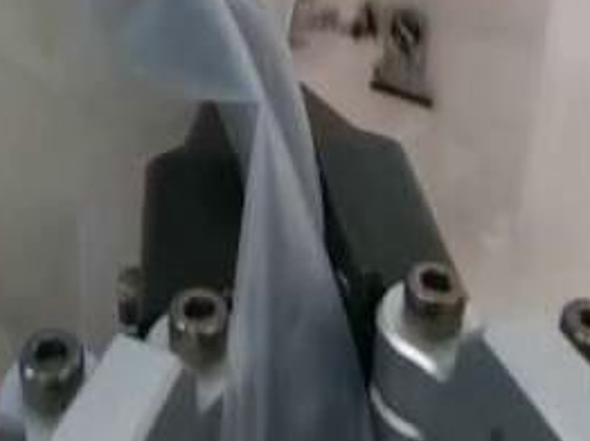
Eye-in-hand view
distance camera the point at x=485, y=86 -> about 402 millimetres
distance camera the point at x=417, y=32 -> about 401 millimetres
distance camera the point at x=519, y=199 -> about 426 millimetres
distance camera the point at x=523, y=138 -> about 410 millimetres
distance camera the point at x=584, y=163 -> about 414 millimetres
